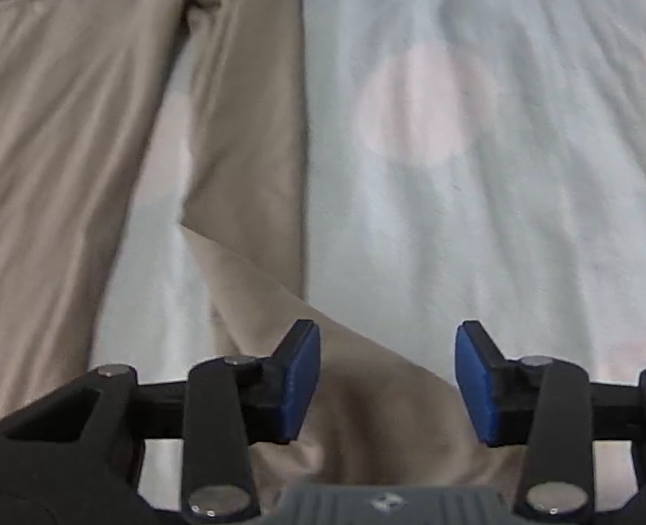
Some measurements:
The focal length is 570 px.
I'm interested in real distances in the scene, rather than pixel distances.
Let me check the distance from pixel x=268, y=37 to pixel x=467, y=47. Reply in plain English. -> The real-world distance between pixel x=268, y=37 and pixel x=467, y=47 is approximately 10.3 centimeters.
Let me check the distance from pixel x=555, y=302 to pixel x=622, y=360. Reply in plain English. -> The real-world distance between pixel x=555, y=302 and pixel x=622, y=360 is approximately 3.4 centimeters.
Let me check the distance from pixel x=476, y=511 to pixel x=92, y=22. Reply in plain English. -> The real-world distance between pixel x=476, y=511 and pixel x=92, y=22 is approximately 36.5 centimeters.
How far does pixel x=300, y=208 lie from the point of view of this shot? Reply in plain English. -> Pixel x=300, y=208 has a depth from the camera of 24.3 centimeters.
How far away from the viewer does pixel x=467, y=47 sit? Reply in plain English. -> Along the camera's viewing axis, pixel x=467, y=47 is 26.3 centimeters out.
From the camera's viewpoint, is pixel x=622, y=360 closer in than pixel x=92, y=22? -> yes
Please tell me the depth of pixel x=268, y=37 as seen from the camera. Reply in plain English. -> In camera coordinates, pixel x=268, y=37 has a depth of 28.2 centimeters.
